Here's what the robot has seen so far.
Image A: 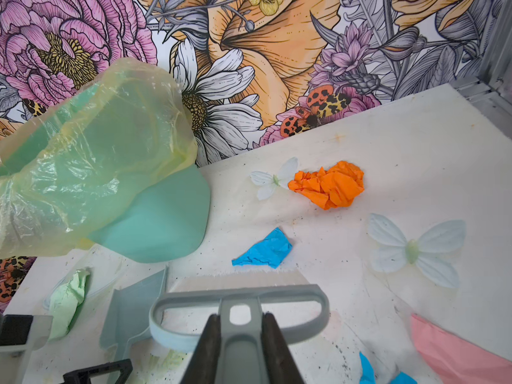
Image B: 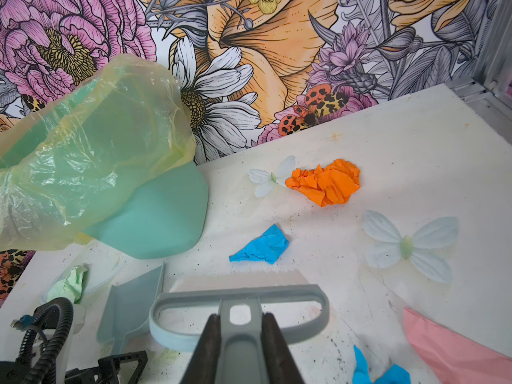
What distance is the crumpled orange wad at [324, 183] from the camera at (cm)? approx. 37.4cm
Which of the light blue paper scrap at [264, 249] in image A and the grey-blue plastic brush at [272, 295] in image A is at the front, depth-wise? the grey-blue plastic brush
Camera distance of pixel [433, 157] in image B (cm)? approx. 35.1cm
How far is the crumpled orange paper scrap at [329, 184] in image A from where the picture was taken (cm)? approx. 36.9cm
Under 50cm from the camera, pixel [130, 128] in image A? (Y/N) Y
